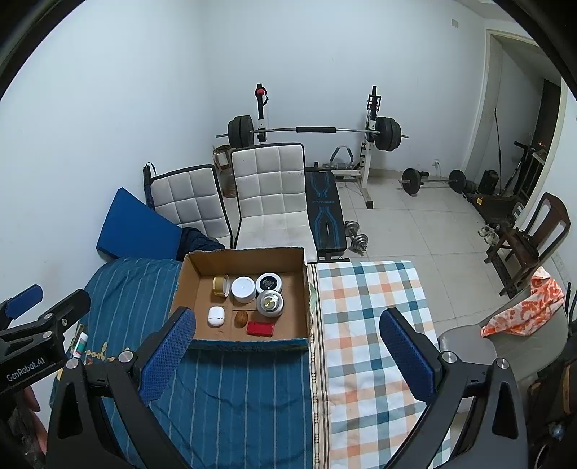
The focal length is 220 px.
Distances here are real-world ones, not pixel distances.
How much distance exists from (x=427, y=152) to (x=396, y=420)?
2.72m

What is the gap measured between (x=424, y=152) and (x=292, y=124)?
1596 millimetres

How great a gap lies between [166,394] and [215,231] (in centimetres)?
92.7

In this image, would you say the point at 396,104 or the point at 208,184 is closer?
the point at 208,184

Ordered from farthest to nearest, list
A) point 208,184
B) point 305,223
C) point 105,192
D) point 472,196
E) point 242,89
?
point 472,196 → point 242,89 → point 305,223 → point 208,184 → point 105,192

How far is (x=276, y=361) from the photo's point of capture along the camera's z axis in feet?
1.64

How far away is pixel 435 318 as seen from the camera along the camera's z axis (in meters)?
1.23

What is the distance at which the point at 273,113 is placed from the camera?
6.239ft

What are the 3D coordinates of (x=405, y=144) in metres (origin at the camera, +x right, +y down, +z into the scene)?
(1.341, -1.139, 2.076)

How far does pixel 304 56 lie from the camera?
146.3 centimetres

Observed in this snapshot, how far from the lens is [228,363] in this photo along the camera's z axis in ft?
1.64

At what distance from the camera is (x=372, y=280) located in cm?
64.2

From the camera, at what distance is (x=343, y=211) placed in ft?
6.53

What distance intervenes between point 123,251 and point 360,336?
0.95 meters

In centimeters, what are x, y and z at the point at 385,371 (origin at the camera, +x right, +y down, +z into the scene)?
(25.0, 32.0, 45.9)

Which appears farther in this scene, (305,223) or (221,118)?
(221,118)

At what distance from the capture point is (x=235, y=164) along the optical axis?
1134mm
